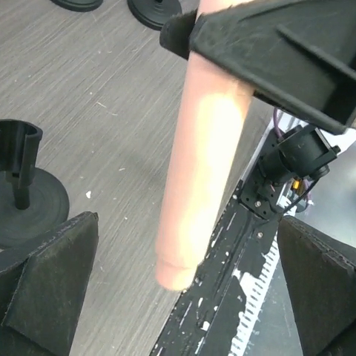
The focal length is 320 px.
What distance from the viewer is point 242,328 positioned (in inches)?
18.85

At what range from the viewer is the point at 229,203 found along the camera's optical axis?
55.3cm

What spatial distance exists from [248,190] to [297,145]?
0.404ft

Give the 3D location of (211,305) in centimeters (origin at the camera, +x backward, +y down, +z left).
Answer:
(-47.4, 19.1, -5.0)

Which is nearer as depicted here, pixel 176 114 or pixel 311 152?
pixel 311 152

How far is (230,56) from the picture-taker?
0.12 m

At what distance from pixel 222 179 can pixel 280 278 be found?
1.443ft

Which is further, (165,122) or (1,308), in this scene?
(165,122)

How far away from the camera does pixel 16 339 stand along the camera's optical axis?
0.265 ft

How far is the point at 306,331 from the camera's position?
10.9 cm

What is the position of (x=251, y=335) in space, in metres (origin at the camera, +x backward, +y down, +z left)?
(-0.482, 0.241, -0.113)

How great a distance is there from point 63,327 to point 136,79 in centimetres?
51.3

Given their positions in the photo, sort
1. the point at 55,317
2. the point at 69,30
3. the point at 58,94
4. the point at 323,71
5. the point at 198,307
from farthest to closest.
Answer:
the point at 69,30
the point at 58,94
the point at 198,307
the point at 323,71
the point at 55,317

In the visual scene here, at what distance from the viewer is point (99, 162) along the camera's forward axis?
1.602 ft

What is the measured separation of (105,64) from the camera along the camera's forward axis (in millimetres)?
554

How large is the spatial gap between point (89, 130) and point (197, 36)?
41.1 centimetres

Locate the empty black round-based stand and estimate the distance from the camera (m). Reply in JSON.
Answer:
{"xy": [17, 194], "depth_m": 0.357}

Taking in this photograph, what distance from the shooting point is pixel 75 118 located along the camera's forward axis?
499 mm
